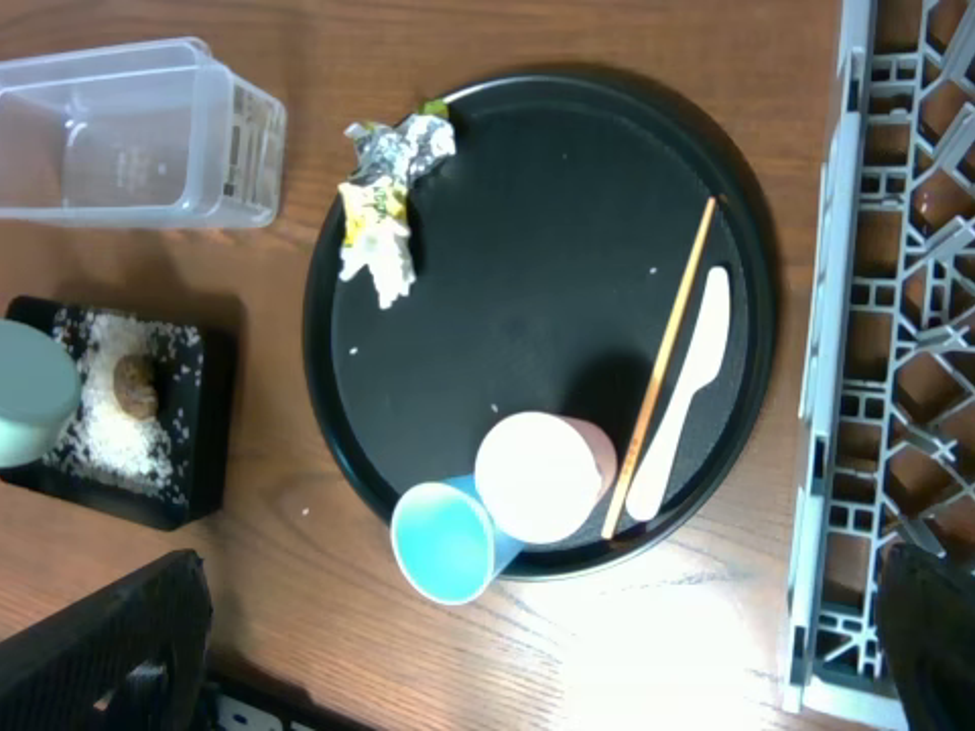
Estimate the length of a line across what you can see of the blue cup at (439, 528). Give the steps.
True span: about 7.5 cm
Edges: (411, 490), (484, 588)
Apparent span = sqrt((484 - 411)^2 + (588 - 490)^2) = 122 px
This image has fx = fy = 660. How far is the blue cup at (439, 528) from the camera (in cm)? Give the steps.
Depth = focal length * true span / apparent span = 660 * 7.5 / 122 = 40.6 cm
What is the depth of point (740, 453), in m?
0.419
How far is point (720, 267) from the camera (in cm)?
42.8
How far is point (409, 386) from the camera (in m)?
0.519
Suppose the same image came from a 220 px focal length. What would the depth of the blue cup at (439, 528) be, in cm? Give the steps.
Depth = focal length * true span / apparent span = 220 * 7.5 / 122 = 13.5 cm
